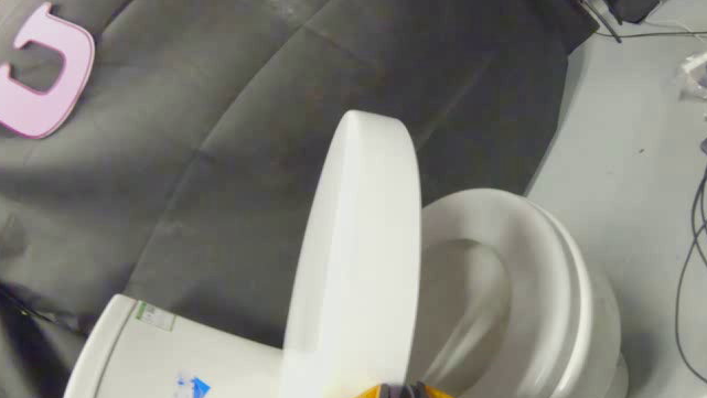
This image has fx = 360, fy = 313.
which farther point (607, 196) or the seat at (526, 279): Point (607, 196)
Euclidean distance the bowl at (592, 367) to the tank at (172, 395): 469 millimeters
estimated depth of point (703, 176): 422 millimeters
depth of the tank at (172, 395): 358 millimeters
point (596, 60) distance from lens: 815 millimeters
